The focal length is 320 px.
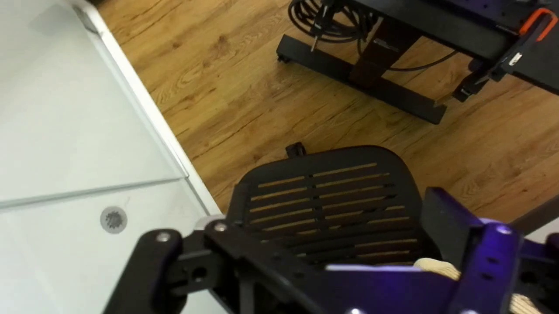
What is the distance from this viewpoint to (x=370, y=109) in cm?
115.5

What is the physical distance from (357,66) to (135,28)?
835 millimetres

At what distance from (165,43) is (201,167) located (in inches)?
18.92

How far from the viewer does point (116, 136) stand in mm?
1175

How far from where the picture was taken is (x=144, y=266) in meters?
0.093

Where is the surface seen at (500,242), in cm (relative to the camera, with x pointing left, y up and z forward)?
(-7.3, -2.8, 10.7)

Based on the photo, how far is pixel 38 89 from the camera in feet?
3.872

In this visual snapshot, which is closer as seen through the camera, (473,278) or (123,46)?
(473,278)

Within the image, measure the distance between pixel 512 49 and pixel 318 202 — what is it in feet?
1.493

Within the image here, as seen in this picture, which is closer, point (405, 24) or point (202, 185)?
point (405, 24)

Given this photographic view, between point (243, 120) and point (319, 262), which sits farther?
point (243, 120)

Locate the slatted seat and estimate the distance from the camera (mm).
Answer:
(323,187), 738 mm

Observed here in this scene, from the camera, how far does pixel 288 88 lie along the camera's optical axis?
1.167 metres

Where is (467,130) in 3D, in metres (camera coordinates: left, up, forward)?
(-0.672, 0.100, 1.148)

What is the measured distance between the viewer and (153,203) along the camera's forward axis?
1180mm

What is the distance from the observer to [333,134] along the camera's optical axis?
1163mm

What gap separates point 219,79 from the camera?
1.183 m

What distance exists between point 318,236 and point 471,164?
0.748m
